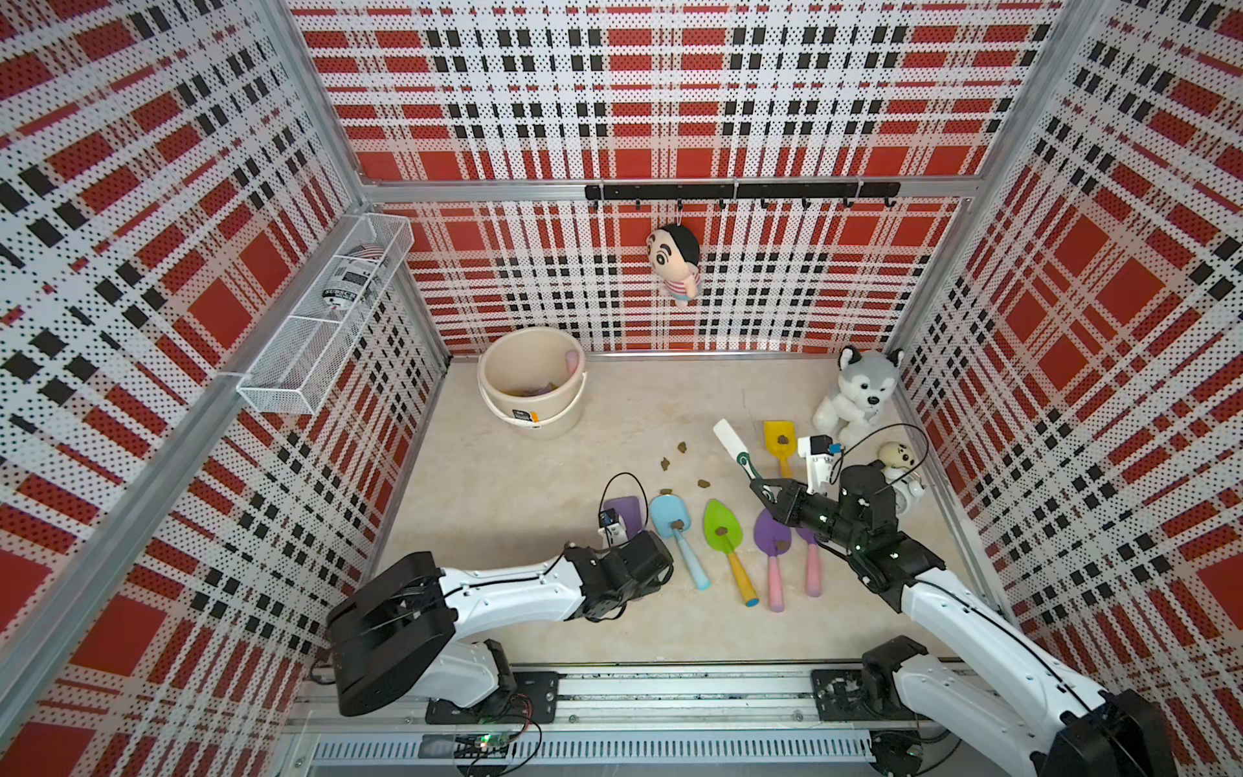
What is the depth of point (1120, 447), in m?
0.675
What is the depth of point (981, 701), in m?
0.542
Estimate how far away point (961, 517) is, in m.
0.990
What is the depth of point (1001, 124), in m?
0.846
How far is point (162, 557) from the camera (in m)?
0.554
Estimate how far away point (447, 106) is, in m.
0.812
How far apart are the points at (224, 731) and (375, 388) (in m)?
0.589
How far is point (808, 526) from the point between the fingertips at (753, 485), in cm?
12.2
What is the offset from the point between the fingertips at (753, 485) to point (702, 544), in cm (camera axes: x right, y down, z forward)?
-7.4, 13.7, 12.0
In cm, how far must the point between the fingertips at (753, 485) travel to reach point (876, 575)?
24.7
